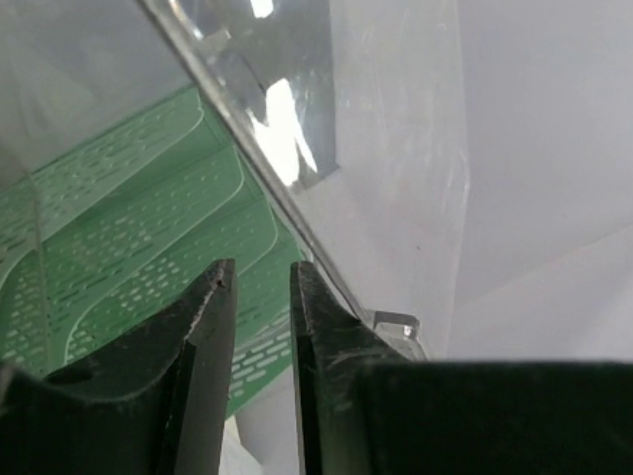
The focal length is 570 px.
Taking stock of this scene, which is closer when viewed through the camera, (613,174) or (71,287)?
(71,287)

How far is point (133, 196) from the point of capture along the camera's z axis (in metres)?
0.567

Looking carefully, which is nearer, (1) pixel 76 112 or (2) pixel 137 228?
(2) pixel 137 228

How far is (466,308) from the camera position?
1078mm

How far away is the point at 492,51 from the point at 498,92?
68 millimetres

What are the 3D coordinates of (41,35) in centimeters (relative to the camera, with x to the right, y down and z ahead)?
(-26.8, -19.7, 52.2)

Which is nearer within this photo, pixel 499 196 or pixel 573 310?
pixel 499 196

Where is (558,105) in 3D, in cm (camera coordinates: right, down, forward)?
(33.8, -18.4, 79.6)

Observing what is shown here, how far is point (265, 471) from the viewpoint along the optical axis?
102.9cm

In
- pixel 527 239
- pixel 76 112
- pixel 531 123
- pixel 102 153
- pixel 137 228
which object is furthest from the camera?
pixel 527 239

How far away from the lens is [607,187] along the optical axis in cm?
96.7

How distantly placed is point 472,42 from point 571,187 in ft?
1.246

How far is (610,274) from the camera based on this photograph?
102.7cm

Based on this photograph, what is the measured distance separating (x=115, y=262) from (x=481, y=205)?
591mm

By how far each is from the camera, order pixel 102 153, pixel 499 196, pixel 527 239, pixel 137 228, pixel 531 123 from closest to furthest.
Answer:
pixel 102 153 < pixel 137 228 < pixel 531 123 < pixel 499 196 < pixel 527 239

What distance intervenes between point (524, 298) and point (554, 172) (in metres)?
0.264

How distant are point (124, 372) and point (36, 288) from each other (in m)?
0.507

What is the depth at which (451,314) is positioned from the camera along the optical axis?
1.073 meters

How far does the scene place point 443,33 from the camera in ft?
2.158

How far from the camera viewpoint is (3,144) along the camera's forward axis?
1.940ft

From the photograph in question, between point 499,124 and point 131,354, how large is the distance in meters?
0.773

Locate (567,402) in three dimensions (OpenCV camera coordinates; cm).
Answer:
(1.5, 1.0, 3.4)

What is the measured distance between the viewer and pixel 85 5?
51.6cm
